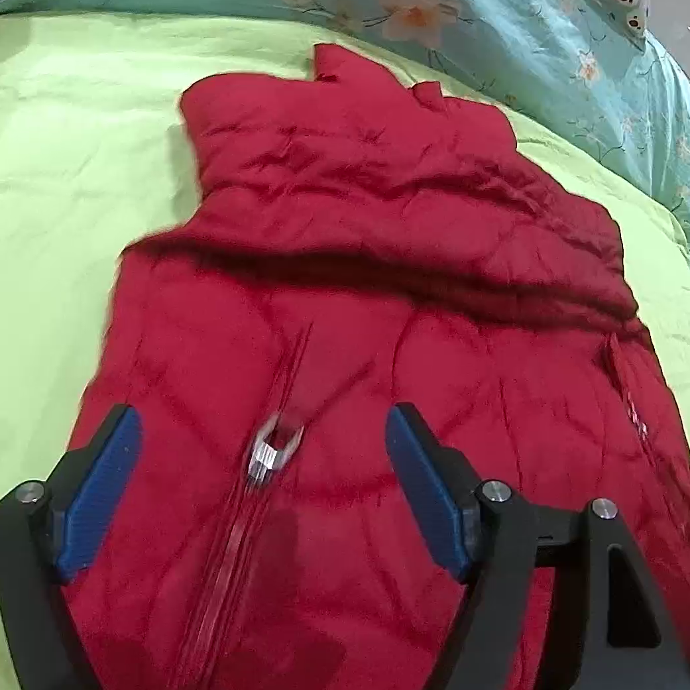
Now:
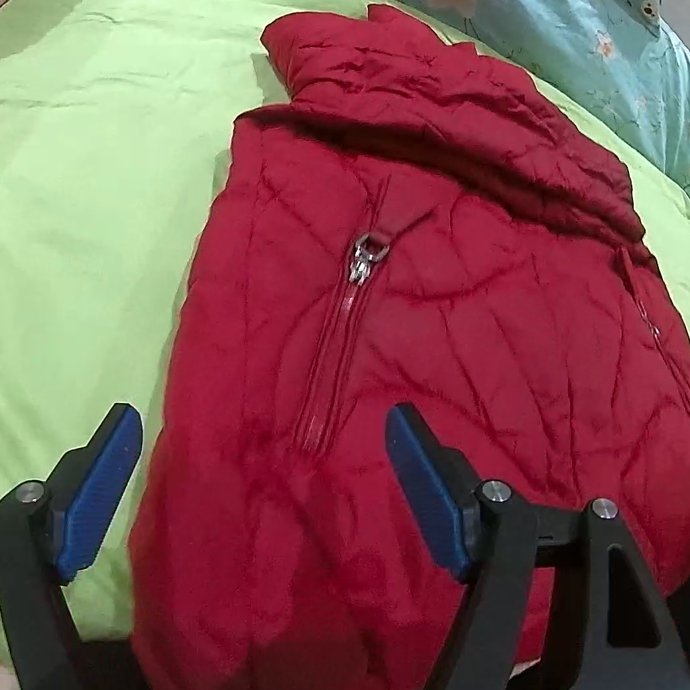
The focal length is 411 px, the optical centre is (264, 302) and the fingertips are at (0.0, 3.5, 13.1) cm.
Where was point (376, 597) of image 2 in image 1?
out of view
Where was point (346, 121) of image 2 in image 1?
[255, 250]
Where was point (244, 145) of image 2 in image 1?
[128, 294]
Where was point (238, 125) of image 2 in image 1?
[126, 261]
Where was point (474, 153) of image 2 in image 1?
[430, 267]
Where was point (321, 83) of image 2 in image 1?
[231, 189]
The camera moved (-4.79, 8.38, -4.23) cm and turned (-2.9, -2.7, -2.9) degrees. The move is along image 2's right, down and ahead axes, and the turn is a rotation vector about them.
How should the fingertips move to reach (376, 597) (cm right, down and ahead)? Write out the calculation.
In image 1: out of view, so can't triangulate
Depth by eye ≈ 11.9 cm
Right of the camera ≈ 4.1 cm
Down from the camera ≈ 10.9 cm
From the fingertips = (right, down, depth) − fingertips = (4.1, 10.9, 11.9) − (0.0, 3.5, 13.1) = (4.1, 7.4, -1.2) cm
Between the fingers? no
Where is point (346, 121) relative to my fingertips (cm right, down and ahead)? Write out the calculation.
In image 1: (255, 250)
Lens distortion: too large to triangulate
Depth by eye ≈ 25.8 cm
Right of the camera ≈ 5.6 cm
Down from the camera ≈ -12.3 cm
From the fingertips = (right, down, depth) − fingertips = (5.6, -12.3, 25.8) − (0.0, 3.5, 13.1) = (5.6, -15.8, 12.7) cm
Between the fingers? no
